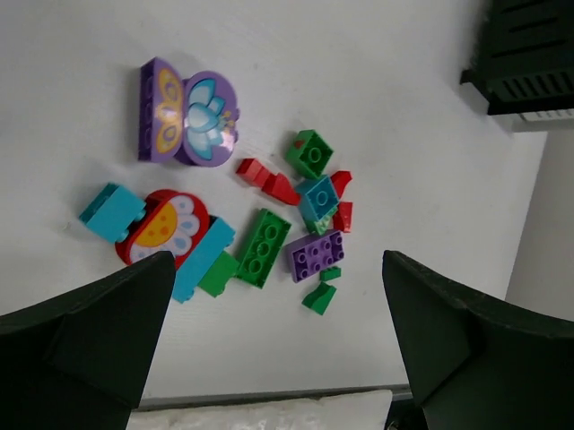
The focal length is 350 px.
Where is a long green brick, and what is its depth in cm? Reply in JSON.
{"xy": [262, 248], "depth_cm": 30.7}
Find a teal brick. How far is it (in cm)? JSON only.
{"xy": [318, 198], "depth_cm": 32.8}
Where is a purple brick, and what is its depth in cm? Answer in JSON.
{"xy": [316, 255], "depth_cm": 32.6}
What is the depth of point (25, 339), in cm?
6.8
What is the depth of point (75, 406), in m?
0.084
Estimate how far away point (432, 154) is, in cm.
46.3
